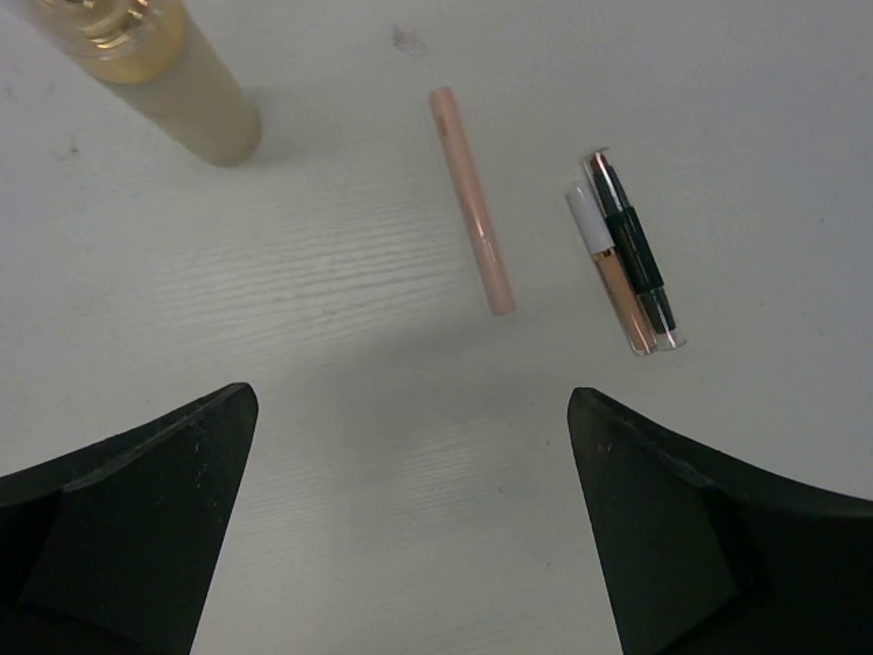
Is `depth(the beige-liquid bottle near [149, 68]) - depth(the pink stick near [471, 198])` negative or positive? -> Negative.
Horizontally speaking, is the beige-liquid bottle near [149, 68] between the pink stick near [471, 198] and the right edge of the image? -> No.
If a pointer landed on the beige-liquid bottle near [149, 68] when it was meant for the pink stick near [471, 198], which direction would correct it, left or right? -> Right.
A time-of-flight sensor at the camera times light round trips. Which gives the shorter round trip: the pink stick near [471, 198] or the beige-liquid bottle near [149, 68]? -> The beige-liquid bottle.
